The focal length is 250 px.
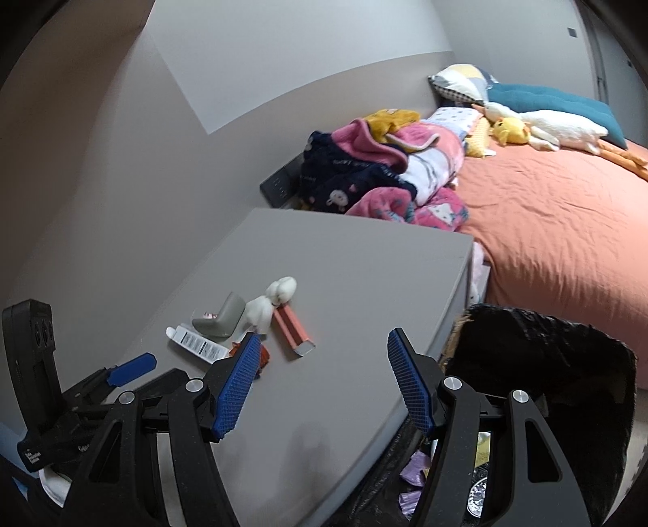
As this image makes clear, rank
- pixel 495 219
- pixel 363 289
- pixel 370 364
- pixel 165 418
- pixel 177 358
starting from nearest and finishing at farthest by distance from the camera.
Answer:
pixel 165 418 < pixel 370 364 < pixel 363 289 < pixel 177 358 < pixel 495 219

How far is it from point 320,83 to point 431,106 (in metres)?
1.006

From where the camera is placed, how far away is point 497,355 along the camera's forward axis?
1.002 feet

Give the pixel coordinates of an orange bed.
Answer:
(567,227)

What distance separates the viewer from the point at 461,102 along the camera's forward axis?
44.20 inches

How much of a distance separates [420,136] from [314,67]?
0.394 meters

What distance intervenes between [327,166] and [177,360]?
0.489 m

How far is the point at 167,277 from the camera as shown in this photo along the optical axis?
0.462 metres

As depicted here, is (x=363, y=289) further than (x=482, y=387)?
No

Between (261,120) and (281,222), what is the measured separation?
0.296m

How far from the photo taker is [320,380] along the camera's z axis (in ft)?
0.740

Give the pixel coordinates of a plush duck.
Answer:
(539, 129)

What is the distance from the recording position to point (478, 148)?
85.0 centimetres

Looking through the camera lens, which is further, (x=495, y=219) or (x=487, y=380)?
(x=495, y=219)

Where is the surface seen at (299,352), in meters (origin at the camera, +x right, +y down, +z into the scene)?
(-0.026, 0.082, 0.247)

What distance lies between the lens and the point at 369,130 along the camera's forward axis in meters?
0.469

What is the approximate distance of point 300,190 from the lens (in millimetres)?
617

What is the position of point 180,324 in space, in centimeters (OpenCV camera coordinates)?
(-25.8, 9.1, 38.4)

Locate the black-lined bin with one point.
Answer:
(547, 364)

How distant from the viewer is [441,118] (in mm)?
1044
